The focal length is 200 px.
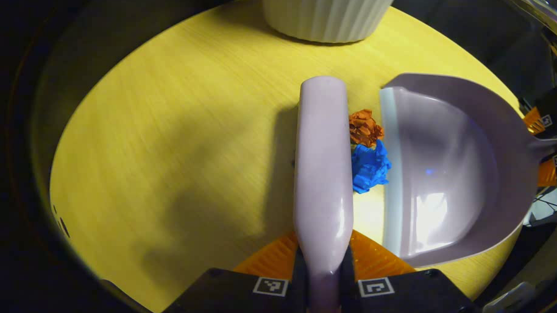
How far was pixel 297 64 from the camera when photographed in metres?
0.20

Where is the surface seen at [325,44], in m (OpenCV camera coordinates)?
(0.054, -0.167, 0.212)

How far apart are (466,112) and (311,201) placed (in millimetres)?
234

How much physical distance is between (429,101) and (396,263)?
20.5 cm

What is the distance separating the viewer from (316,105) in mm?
119

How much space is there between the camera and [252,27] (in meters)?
0.23

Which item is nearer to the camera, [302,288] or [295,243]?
[302,288]

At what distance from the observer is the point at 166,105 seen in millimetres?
200

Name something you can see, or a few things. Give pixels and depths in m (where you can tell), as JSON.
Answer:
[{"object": "small lilac broom", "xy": [323, 162], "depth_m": 0.107}, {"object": "orange paper scrap", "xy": [364, 128]}, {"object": "lilac dustpan", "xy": [454, 169], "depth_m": 0.144}, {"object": "blue paper scrap", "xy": [370, 166]}, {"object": "yellow desktop", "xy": [174, 121], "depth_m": 0.192}]

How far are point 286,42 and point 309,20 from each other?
0.05 metres

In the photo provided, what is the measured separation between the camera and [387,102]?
0.582ft

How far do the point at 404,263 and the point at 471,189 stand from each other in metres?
0.16

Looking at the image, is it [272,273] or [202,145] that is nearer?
[272,273]

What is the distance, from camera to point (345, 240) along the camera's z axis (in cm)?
9.6

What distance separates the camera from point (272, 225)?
15.2cm

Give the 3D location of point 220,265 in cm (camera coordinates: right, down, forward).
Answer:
(-5.8, 11.0, 14.5)

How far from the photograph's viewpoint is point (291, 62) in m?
0.20

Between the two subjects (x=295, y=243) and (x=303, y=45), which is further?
(x=303, y=45)
